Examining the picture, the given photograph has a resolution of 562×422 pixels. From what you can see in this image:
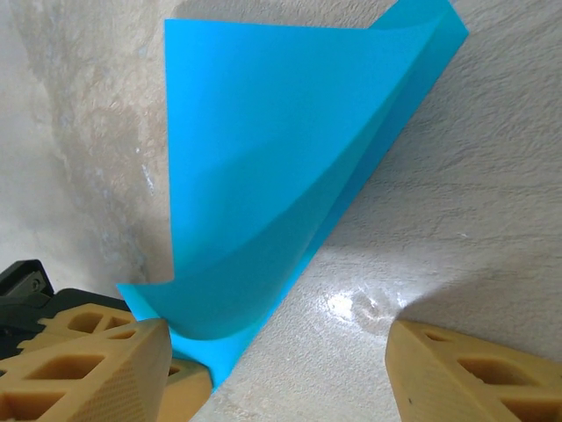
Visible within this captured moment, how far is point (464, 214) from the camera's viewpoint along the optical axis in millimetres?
73

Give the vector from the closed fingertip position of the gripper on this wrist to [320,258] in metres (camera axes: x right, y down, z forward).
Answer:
(0.011, -0.020, 0.005)

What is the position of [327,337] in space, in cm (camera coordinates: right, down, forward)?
(1.5, 3.9, 10.6)

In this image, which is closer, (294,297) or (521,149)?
(521,149)

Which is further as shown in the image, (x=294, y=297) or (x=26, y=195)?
(x=26, y=195)

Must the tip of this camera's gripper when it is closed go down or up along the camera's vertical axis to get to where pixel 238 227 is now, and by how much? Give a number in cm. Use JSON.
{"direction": "up", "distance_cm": 2.8}

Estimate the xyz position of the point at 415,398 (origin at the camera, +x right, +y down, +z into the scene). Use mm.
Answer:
(31, 43, 79)

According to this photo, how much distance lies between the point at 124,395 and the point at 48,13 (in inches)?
6.21

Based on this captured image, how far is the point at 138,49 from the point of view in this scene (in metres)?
0.12

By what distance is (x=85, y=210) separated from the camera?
180 mm

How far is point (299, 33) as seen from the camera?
0.08 m

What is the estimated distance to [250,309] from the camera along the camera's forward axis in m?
0.11

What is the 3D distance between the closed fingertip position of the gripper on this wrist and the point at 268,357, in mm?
38

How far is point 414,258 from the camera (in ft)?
0.27

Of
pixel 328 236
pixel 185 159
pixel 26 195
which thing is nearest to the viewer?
pixel 328 236

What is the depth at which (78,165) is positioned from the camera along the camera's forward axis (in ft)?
0.56

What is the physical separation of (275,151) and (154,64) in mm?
58

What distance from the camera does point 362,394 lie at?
0.343 ft

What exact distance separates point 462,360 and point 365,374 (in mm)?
38

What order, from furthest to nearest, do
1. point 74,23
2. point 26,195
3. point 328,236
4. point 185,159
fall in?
point 26,195
point 74,23
point 185,159
point 328,236

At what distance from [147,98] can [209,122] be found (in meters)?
0.04

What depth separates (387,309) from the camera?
0.298 feet

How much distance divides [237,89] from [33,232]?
21.8 centimetres

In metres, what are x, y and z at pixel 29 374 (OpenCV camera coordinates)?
(-0.046, 0.031, 0.064)

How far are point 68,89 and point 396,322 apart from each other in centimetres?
16.4

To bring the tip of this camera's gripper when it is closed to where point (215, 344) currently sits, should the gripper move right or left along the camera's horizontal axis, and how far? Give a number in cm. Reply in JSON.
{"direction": "left", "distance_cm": 2.3}

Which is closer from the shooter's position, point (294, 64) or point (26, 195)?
point (294, 64)
